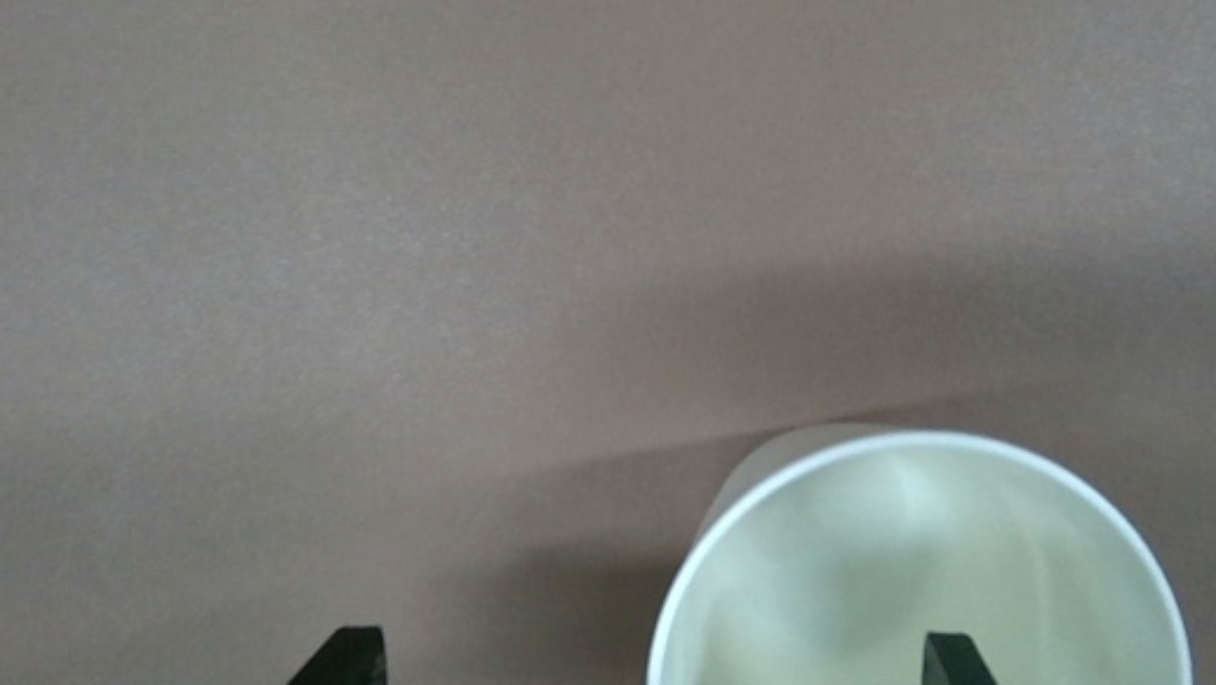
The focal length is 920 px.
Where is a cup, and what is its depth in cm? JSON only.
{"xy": [852, 540], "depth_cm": 20.8}
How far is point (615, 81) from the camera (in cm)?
20.6
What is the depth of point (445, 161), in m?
0.205
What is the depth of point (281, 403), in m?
0.207
